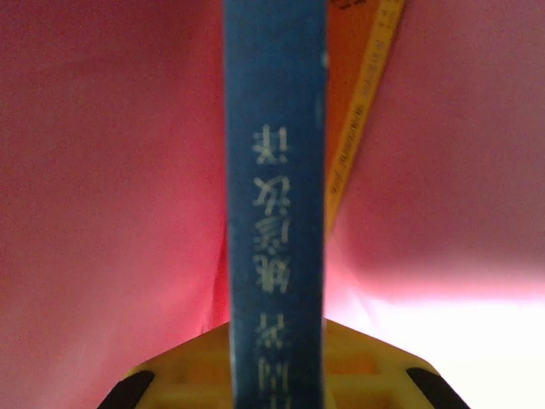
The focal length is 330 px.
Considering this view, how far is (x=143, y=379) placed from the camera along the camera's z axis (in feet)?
0.19

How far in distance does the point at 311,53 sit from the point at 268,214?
0.02 meters

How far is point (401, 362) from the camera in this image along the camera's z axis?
0.209 ft

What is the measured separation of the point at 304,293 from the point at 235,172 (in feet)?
0.07

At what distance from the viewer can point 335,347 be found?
0.233 ft

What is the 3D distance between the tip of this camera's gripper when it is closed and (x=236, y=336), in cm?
4.7

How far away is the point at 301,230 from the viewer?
48mm

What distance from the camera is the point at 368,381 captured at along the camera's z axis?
5.8 cm

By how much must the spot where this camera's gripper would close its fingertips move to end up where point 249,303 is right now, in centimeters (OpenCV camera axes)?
(-0.5, -2.1, -4.4)

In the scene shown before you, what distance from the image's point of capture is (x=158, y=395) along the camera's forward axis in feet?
0.18

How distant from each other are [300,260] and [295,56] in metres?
0.03

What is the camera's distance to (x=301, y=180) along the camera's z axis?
47 mm

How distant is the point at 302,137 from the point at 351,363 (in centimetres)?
4.8

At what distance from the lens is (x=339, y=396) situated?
0.188ft

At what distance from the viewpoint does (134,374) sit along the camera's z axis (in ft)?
0.20

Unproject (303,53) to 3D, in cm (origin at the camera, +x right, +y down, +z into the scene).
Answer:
(0.4, -2.1, 4.6)

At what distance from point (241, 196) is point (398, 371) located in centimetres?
4.4

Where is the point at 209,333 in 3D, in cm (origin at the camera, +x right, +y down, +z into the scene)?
(-1.5, 3.0, 7.8)

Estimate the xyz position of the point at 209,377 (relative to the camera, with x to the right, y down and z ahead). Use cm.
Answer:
(-1.2, 3.2, 6.2)
